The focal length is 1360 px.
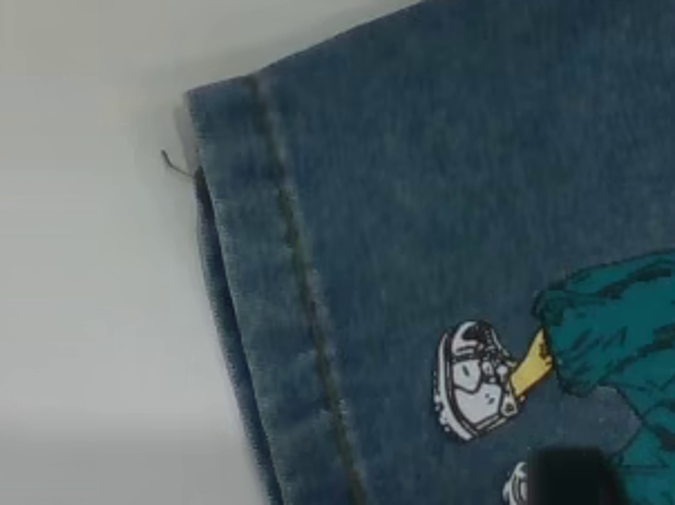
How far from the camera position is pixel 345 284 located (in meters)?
0.289

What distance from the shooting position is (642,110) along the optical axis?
0.304 metres

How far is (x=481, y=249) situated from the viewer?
0.964ft

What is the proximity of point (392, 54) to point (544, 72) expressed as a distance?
0.034m

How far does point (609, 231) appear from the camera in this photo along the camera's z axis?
0.979 ft

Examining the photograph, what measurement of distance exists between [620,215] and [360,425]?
0.074 meters

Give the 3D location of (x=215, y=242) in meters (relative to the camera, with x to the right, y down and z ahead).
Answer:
(-0.026, -0.002, 0.292)

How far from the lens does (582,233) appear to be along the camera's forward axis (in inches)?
11.71

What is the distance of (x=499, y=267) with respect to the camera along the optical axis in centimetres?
29.4

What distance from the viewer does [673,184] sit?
0.992 feet

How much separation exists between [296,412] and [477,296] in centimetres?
4.6

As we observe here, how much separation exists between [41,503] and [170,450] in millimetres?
27

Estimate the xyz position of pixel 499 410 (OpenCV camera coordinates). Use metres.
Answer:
(0.034, 0.033, 0.288)

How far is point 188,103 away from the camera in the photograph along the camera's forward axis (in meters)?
0.293

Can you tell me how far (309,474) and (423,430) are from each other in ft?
0.083

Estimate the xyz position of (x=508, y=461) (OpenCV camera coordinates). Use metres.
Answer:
(0.036, 0.044, 0.286)

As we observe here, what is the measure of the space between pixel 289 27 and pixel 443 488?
0.106m

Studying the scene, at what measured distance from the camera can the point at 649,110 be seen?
0.304 meters
